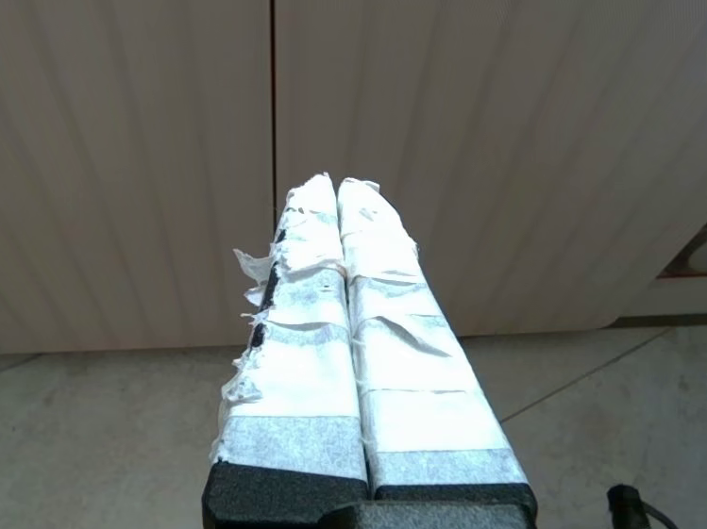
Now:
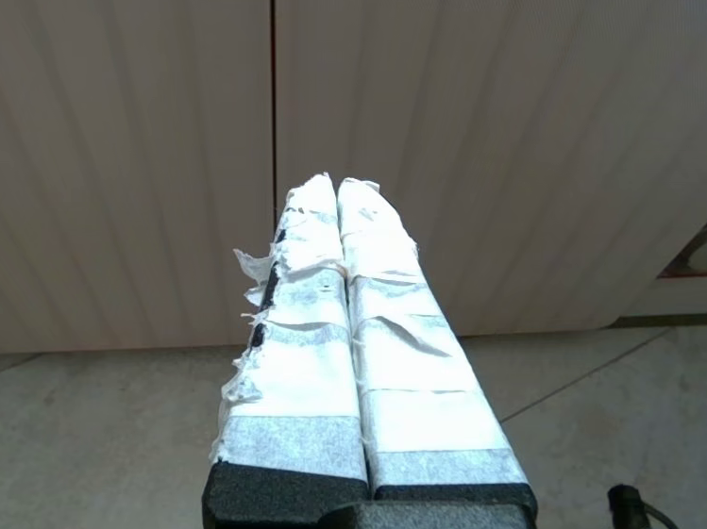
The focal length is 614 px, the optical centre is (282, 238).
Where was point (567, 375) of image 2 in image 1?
[567, 375]
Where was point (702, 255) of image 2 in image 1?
[702, 255]
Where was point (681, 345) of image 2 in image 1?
[680, 345]
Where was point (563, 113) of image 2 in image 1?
[561, 114]
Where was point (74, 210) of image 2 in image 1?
[73, 211]
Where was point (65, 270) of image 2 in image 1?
[65, 270]
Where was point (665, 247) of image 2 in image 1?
[665, 247]
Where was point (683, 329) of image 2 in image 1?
[683, 329]
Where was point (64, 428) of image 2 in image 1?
[64, 428]
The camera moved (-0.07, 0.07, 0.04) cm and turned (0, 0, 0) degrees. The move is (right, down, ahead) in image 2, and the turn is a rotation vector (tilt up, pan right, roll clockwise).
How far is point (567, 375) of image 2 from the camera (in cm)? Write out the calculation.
Same point in image 1: (567, 375)
Lens distortion: small
Without the rotation = (567, 375) rotated by (0, 0, 0) degrees = (567, 375)
Disparity in x = 567 − 567 = 0 px, too small to triangulate
Depth by eye ≈ 77.2 cm
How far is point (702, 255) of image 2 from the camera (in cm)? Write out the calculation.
Same point in image 1: (702, 255)
Lens distortion: small
Without the rotation = (702, 255) rotated by (0, 0, 0) degrees = (702, 255)
Disparity in x = 702 − 702 = 0 px, too small to triangulate
Depth by eye ≈ 73.3 cm
